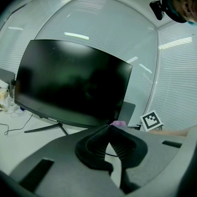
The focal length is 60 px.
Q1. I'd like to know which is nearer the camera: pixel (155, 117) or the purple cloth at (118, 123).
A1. pixel (155, 117)

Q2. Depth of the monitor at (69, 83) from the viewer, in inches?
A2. 9.3 in

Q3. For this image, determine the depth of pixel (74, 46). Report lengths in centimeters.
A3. 20.9 cm

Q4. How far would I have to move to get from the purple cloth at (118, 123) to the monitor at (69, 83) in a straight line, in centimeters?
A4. 28.1 cm

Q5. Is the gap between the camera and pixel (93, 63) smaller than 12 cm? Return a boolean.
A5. false

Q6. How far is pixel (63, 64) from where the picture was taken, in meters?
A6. 0.219 m

